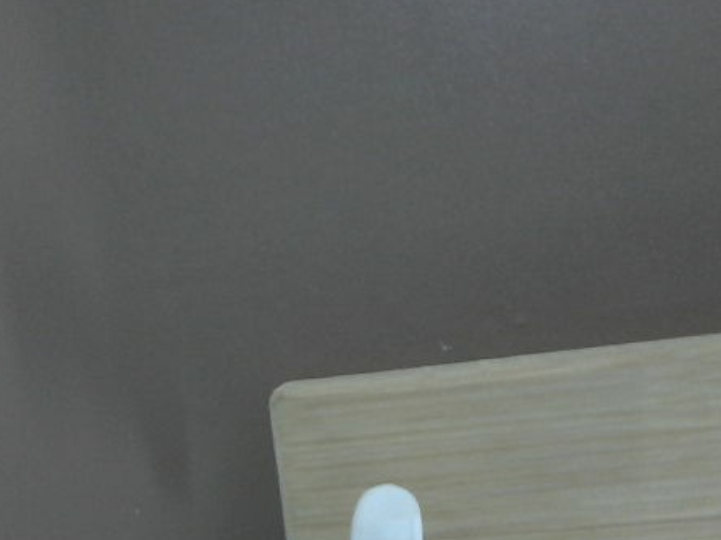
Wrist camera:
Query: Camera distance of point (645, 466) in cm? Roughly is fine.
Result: 18
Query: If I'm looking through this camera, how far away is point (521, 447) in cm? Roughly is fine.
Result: 18
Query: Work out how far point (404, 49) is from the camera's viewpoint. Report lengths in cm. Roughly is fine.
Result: 20
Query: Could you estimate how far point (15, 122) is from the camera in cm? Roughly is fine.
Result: 22
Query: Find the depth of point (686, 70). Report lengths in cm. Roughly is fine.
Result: 20
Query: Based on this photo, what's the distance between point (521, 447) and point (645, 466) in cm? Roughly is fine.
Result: 3
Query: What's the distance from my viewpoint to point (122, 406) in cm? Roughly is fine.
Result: 21
